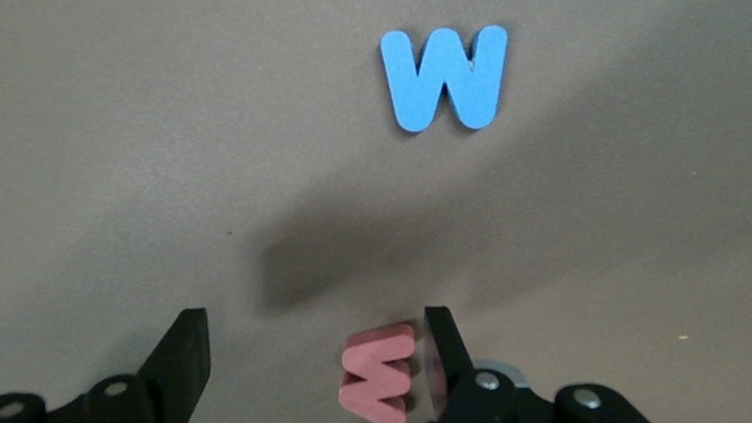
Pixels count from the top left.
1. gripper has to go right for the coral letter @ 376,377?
yes
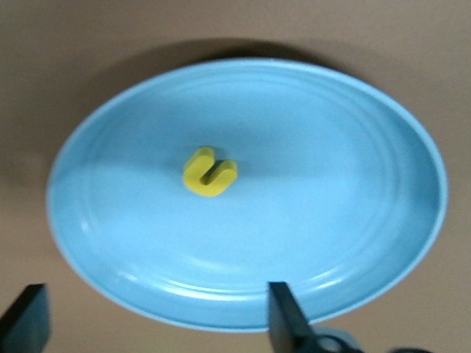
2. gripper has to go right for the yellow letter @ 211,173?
yes
